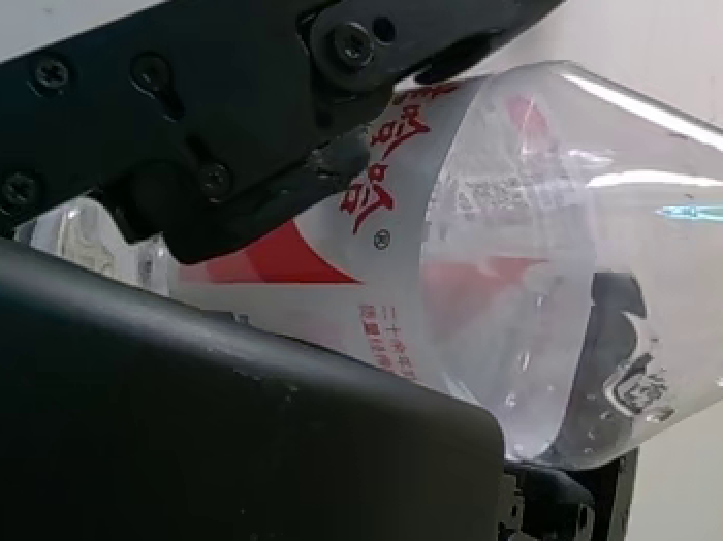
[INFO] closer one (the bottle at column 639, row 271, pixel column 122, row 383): pixel column 122, row 383
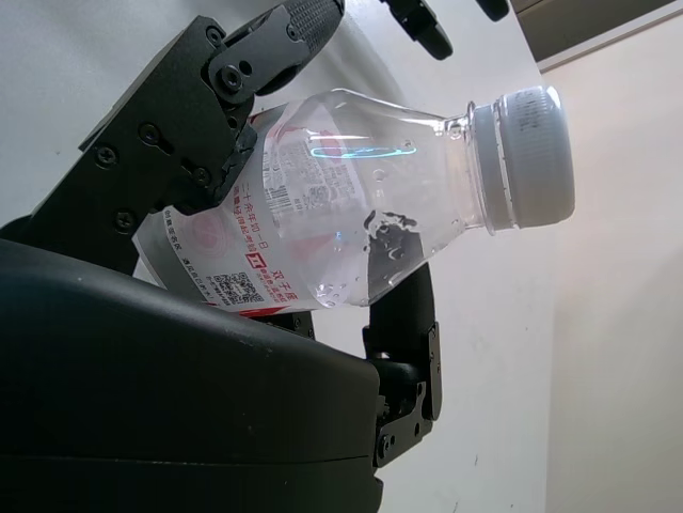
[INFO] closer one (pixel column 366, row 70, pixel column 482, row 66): pixel column 366, row 70
